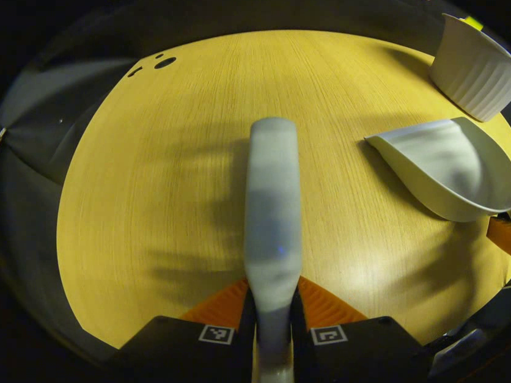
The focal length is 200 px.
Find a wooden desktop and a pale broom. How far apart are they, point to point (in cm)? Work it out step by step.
Wooden desktop: pixel (167, 168), depth: about 18.2 cm
Pale broom: pixel (272, 211), depth: about 11.2 cm
Gap across the image: about 11.5 cm
Depth gap = 18.2 - 11.2 = 7.0 cm
Straight-line distance = sqrt(gap across the image^2 + depth gap^2) = sqrt(11.5^2 + 7.0^2) = 13.5 cm
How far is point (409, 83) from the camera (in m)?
0.226
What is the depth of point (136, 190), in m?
0.175
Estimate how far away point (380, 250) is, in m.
0.150
